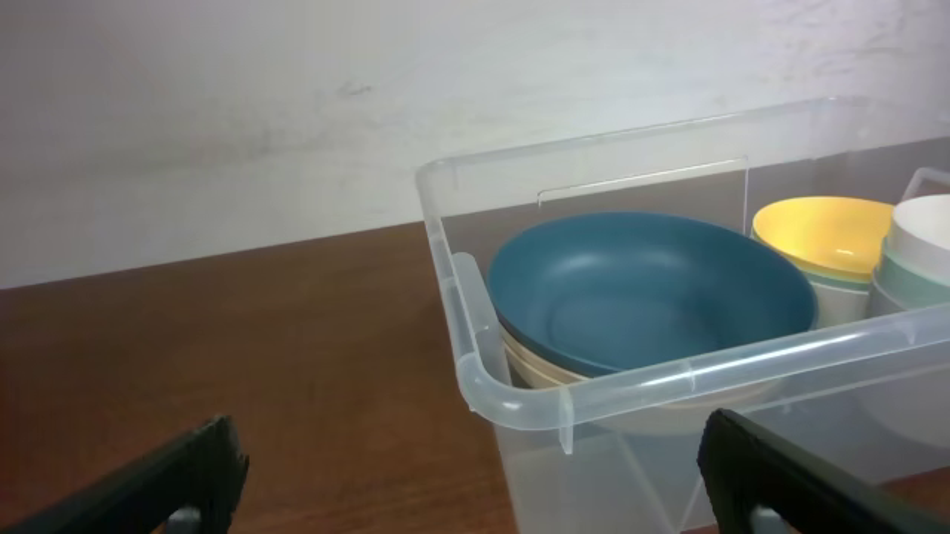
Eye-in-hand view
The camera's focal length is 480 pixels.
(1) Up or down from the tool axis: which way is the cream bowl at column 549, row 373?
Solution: Down.
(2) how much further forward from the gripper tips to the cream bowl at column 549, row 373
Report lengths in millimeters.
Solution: 141 millimeters.
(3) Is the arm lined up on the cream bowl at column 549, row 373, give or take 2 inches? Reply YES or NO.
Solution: NO.
